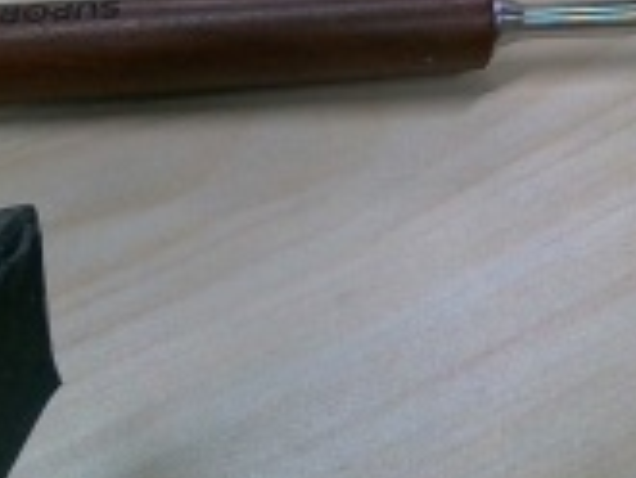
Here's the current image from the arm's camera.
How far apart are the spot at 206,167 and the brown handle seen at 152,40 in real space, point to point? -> They're about 2.5 centimetres apart.
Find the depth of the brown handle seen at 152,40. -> The camera is 14.9 centimetres from the brown handle seen at 152,40.
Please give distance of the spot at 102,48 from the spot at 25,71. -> Estimated: 1.5 centimetres.
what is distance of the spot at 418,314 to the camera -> It's 14.4 centimetres away.
